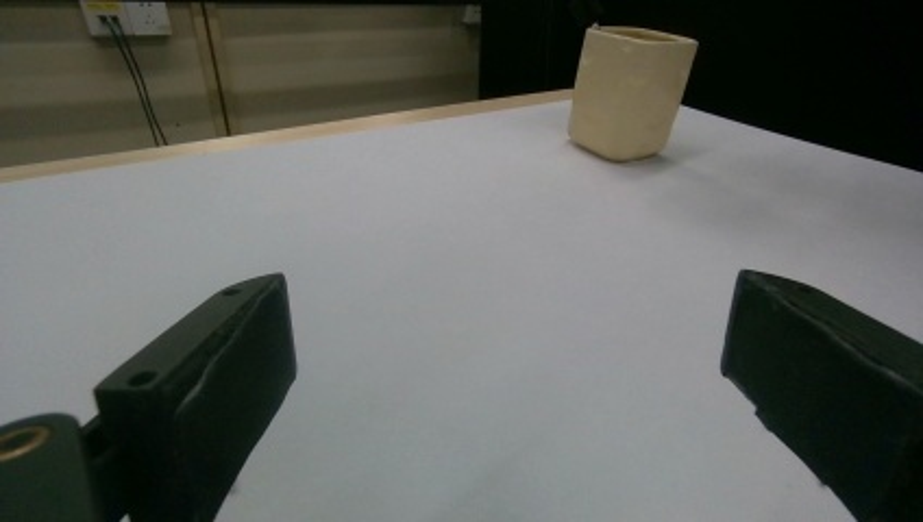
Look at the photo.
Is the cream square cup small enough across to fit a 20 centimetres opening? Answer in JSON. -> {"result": true}
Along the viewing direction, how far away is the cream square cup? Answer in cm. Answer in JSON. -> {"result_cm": 39.9}
